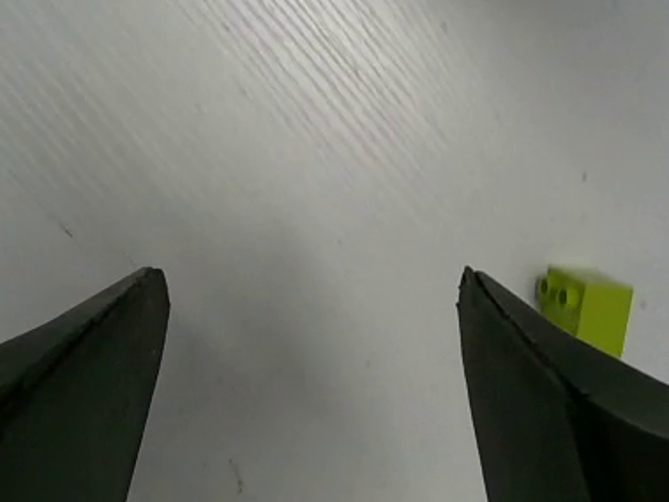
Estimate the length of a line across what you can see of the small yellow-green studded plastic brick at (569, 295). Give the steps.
Actual size ≈ 3.8 cm
Opposite edges: (538, 280), (625, 323)
Size in the image = sqrt((625 - 538)^2 + (323 - 280)^2) = 97 px
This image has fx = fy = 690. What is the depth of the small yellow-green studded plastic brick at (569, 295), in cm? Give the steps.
Distance from the camera = focal length * actual size / size in the image = 690 * 3.8 / 97 = 27.0 cm
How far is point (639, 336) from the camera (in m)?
0.289
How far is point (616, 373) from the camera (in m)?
0.090
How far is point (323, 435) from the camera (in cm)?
27.3
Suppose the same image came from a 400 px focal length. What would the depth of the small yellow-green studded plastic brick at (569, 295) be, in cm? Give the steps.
Distance from the camera = focal length * actual size / size in the image = 400 * 3.8 / 97 = 15.7 cm
